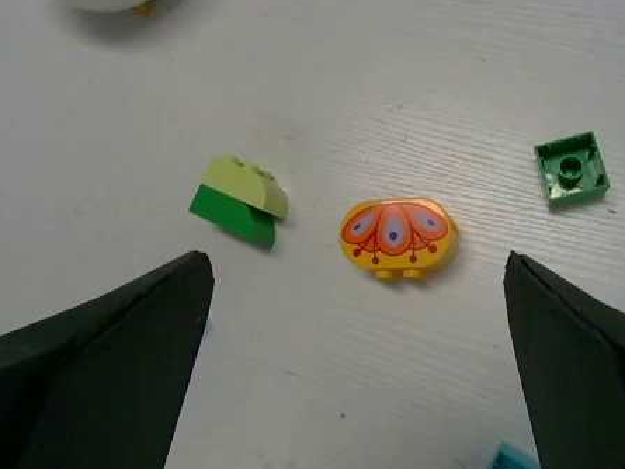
1. Does the small green block @ x=569, y=162 fit in 4.7 cm of space side to side?
yes
2. The green brick @ x=238, y=218 is how far from the camera?
32.9 cm, roughly.
